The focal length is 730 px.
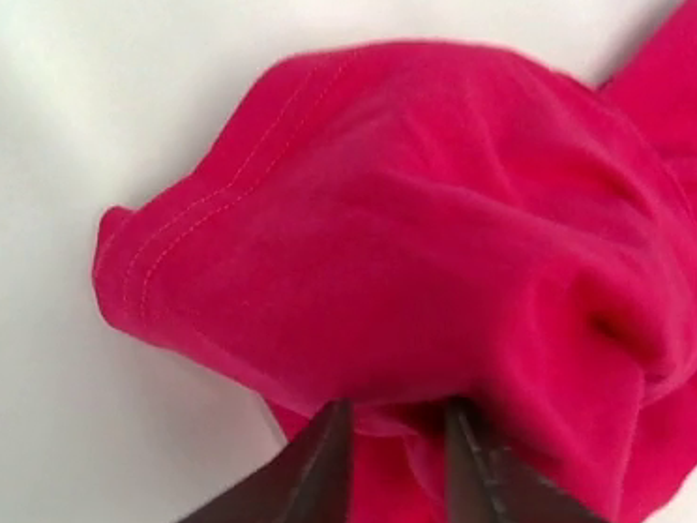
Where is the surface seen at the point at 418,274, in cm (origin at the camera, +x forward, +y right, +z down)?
(14.3, 1.4, 0.3)

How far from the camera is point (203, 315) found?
0.540 ft

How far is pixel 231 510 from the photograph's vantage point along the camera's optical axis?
89mm

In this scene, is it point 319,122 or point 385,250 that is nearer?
point 385,250

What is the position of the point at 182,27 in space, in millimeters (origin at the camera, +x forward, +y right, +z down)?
(238, -51, -72)

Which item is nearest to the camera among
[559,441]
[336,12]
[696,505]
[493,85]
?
[559,441]

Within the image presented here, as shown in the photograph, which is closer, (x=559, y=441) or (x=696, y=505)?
(x=559, y=441)

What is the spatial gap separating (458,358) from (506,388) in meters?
0.010

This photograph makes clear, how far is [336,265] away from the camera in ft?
0.498

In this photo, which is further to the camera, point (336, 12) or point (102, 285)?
point (336, 12)

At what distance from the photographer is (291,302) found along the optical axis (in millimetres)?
154

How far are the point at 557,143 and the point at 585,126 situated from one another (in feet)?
0.068

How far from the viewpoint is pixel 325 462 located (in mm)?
118

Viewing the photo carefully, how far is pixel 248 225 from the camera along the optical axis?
0.559 ft

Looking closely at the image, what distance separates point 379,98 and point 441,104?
0.017m

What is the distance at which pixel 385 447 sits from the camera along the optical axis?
0.652 feet

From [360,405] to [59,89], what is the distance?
0.443 ft

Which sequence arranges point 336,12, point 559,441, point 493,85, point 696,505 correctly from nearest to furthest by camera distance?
point 559,441, point 493,85, point 336,12, point 696,505

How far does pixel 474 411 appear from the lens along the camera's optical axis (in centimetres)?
13.3

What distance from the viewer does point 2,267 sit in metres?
0.201

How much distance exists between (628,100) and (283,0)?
0.468 ft

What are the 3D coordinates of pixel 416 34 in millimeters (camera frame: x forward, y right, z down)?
(278, 26, -83)
